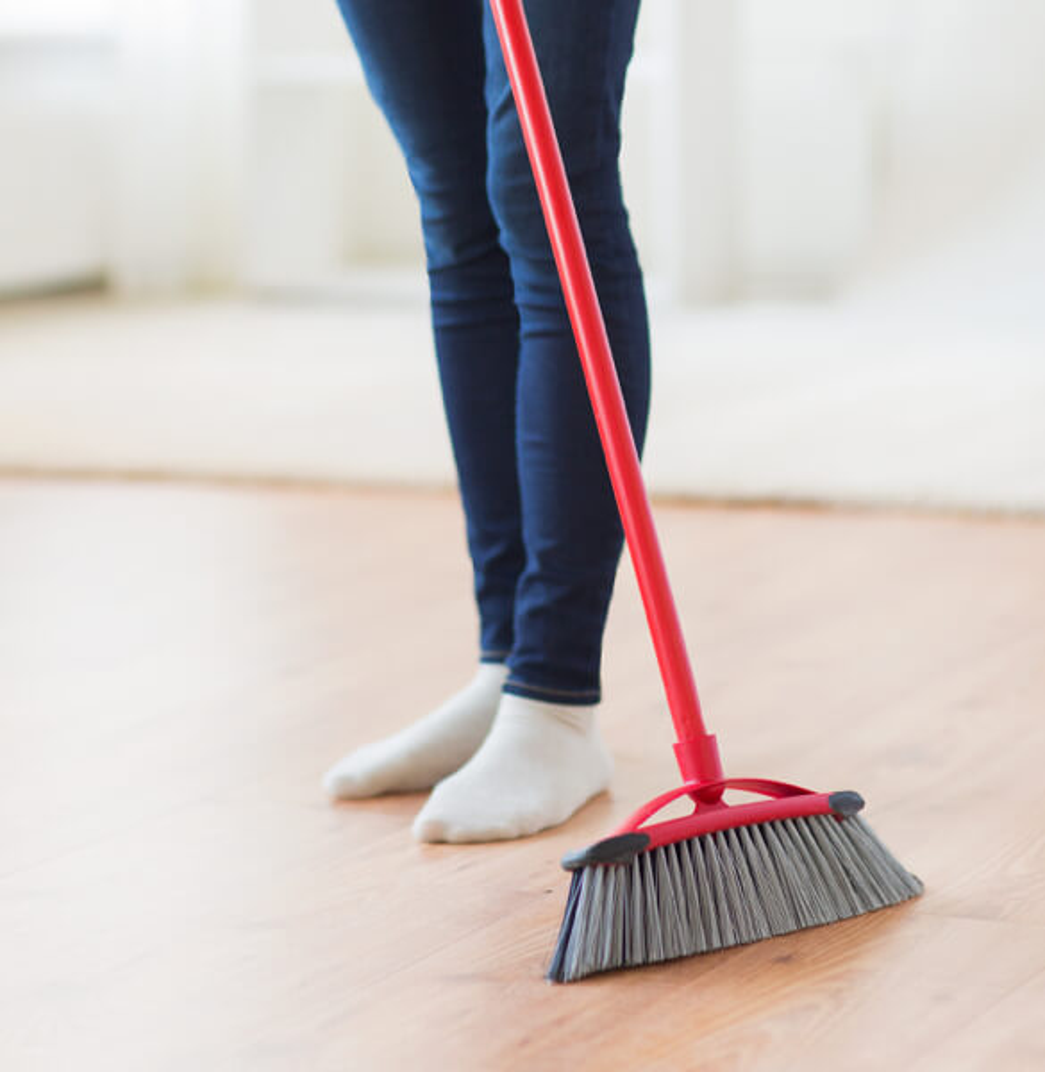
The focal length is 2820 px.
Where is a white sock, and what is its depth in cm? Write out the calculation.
Position in the image: (520, 776)
Opposite edges: (418, 840), (595, 728)
Span in the image = sqrt((595 - 418)^2 + (840 - 728)^2) = 209 px
Real span: about 18.4 cm
Distance from the camera = focal length * real span / span in the image = 2820 * 18.4 / 209 = 248.3 cm
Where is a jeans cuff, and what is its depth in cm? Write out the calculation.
Position in the image: (552, 694)
Opposite edges: (502, 688), (601, 699)
Span in the image = sqrt((601 - 502)^2 + (699 - 688)^2) = 100 px
Real span: about 8.7 cm
Distance from the camera = focal length * real span / span in the image = 2820 * 8.7 / 100 = 245.3 cm
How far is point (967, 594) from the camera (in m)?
3.267
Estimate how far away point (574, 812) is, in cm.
250.5
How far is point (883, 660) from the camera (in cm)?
297.6
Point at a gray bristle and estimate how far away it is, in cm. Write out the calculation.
Position in the image: (724, 894)
Opposite edges: (560, 933), (892, 858)
Span in the image = sqrt((892 - 560)^2 + (933 - 858)^2) = 340 px
Real span: about 26.4 cm
Distance from the camera = focal length * real span / span in the image = 2820 * 26.4 / 340 = 219.0 cm
